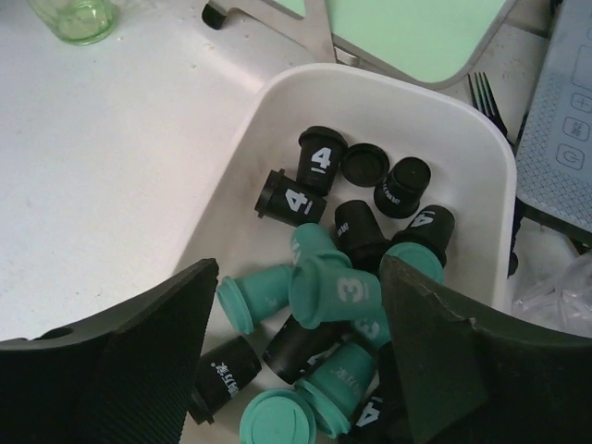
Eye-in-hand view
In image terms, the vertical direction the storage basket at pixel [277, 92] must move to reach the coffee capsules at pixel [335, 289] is down.
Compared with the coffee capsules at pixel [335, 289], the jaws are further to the left in the image.
